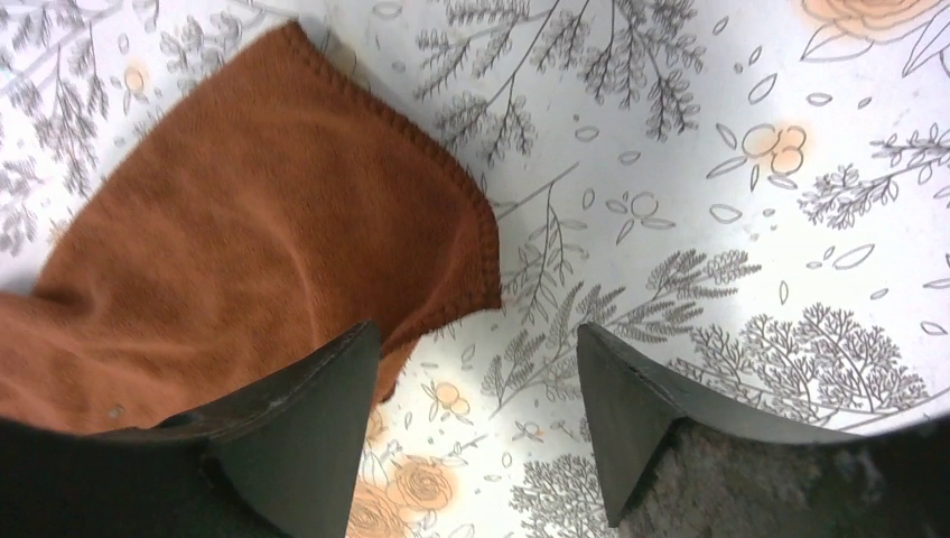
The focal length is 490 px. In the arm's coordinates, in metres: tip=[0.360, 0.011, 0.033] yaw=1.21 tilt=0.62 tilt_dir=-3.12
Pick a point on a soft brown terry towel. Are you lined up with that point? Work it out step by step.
Soft brown terry towel: pixel (288, 221)
Where the gripper would land if it went straight down: (491, 310)
Error right in the image ≈ -0.076 m
Error up in the image ≈ 0.027 m
Image right, in the arm's axes = (cos(yaw), sin(yaw)) = (cos(1.21), sin(1.21)) = (0.353, 0.936)
Image up, in the arm's axes = (-sin(yaw), cos(yaw)) = (-0.936, 0.353)
Move = error right * image right + error up * image up = -0.076 * (0.353, 0.936) + 0.027 * (-0.936, 0.353) = (-0.052, -0.062) m
New position = tip + move = (0.360, 0.011) + (-0.052, -0.062) = (0.308, -0.051) m
Length of the move = sqrt((-0.052)^2 + (-0.062)^2) = 0.081 m
Lined up (within 0.02 m)? 0.081 >= 0.02, so no
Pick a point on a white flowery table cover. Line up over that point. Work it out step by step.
White flowery table cover: pixel (700, 142)
Where the gripper would land if it went straight down: (491, 310)
Error right in the image ≈ 0.061 m
Error up in the image ≈ 0.055 m
Image right, in the arm's axes = (cos(yaw), sin(yaw)) = (cos(1.21), sin(1.21)) = (0.353, 0.936)
Image up, in the arm's axes = (-sin(yaw), cos(yaw)) = (-0.936, 0.353)
Move = error right * image right + error up * image up = 0.061 * (0.353, 0.936) + 0.055 * (-0.936, 0.353) = (-0.030, 0.077) m
New position = tip + move = (0.360, 0.011) + (-0.030, 0.077) = (0.330, 0.088) m
Length of the move = sqrt((-0.030)^2 + 0.077^2) = 0.083 m
Lined up to begin with (within 0.02 m)? 0.083 >= 0.02, so no
